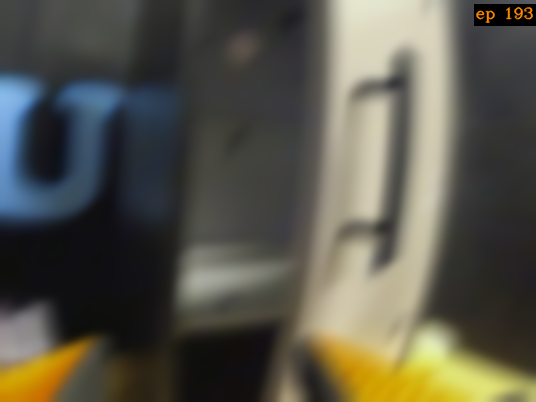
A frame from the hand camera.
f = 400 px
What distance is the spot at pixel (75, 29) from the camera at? 64.3 cm
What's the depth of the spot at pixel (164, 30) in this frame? 38.8 cm
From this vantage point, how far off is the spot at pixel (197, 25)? 31.2 cm
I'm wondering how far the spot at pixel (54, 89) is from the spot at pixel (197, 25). 47.7 cm
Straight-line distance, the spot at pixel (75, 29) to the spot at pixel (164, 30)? 40.2 cm
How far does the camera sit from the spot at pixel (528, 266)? 111.2 cm
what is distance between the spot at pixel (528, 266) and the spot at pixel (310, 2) 113.8 cm
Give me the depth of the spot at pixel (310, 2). 72.0 cm
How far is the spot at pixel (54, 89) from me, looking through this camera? 63.9 cm
